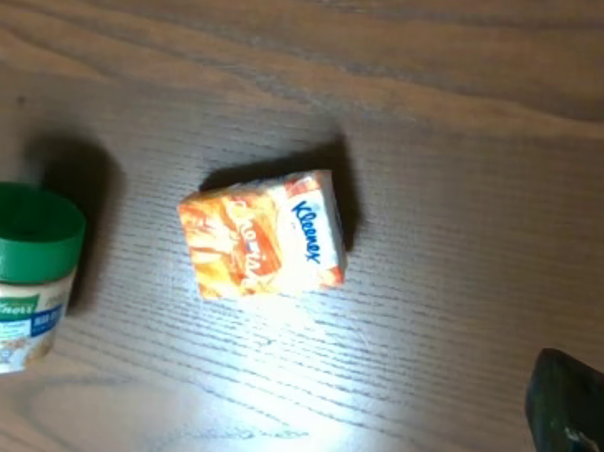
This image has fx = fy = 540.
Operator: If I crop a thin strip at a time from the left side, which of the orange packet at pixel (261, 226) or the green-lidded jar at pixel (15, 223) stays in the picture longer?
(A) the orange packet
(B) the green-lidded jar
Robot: (A) the orange packet
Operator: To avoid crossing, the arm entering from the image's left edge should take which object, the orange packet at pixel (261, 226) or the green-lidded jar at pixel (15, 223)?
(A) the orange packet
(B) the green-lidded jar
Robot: (B) the green-lidded jar
